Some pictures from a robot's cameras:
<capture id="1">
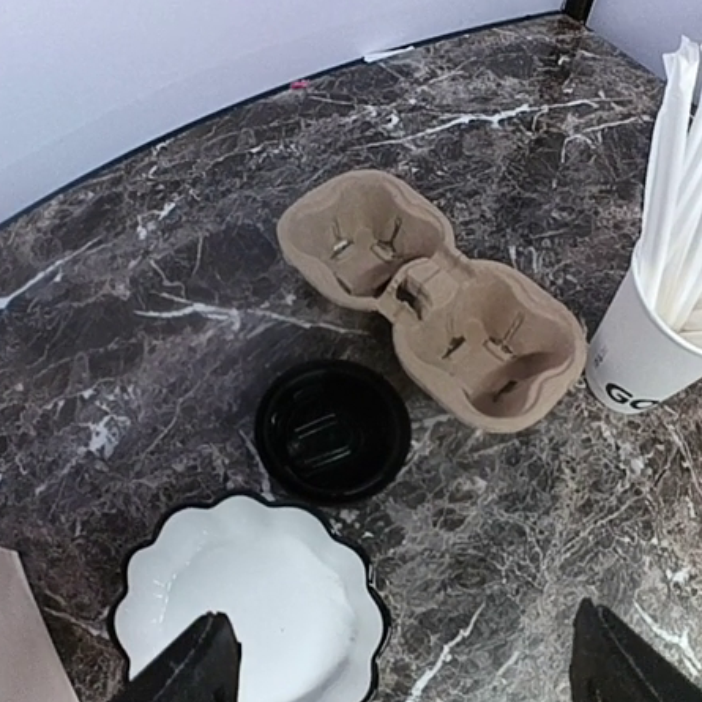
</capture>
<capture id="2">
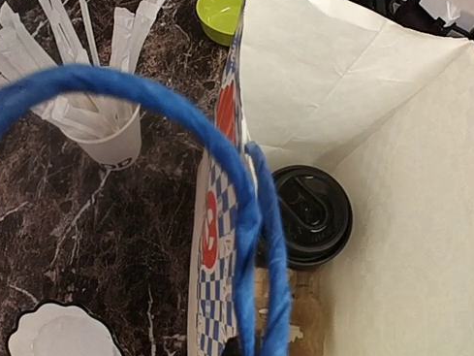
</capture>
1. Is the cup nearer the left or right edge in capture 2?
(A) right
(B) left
(B)
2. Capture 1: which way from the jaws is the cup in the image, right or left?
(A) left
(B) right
(B)
